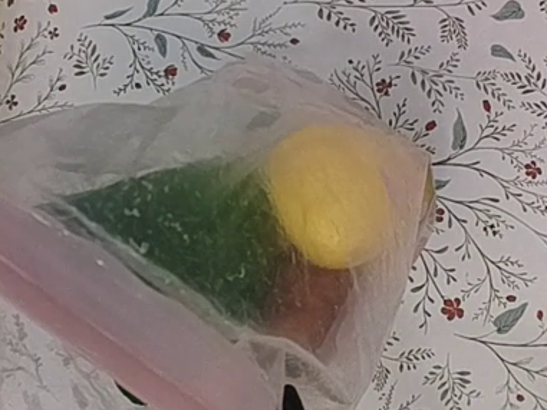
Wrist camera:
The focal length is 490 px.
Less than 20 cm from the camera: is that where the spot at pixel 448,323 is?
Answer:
No
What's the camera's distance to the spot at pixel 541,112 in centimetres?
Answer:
35.2
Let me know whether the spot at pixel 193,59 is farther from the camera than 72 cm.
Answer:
No
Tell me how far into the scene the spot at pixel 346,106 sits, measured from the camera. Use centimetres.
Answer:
36.1
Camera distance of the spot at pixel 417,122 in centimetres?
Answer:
36.3
